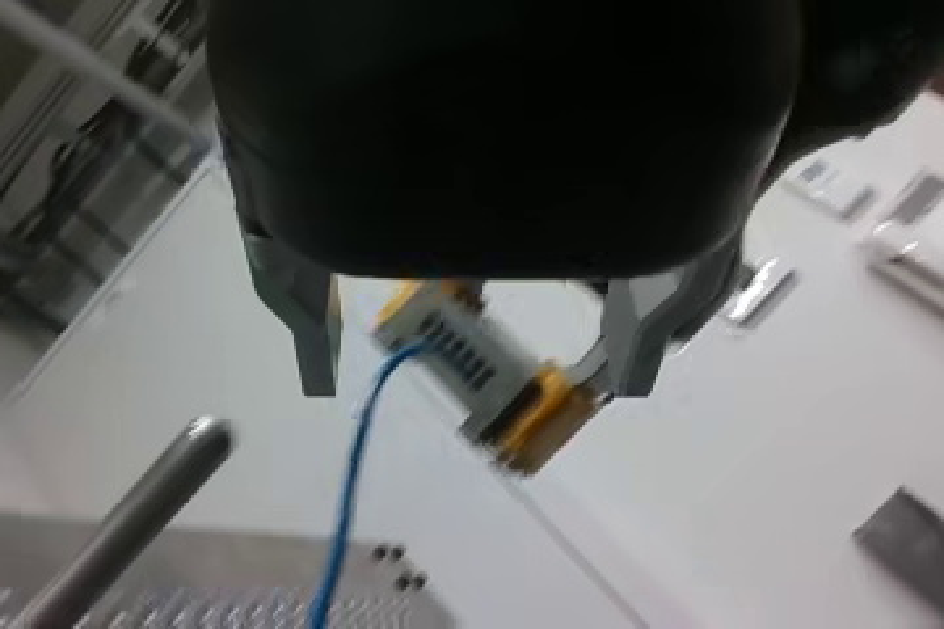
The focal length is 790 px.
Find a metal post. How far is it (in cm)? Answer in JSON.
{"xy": [197, 452], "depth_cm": 18.3}
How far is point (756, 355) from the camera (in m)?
1.24
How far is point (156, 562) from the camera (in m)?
0.41
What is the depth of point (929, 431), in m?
1.11
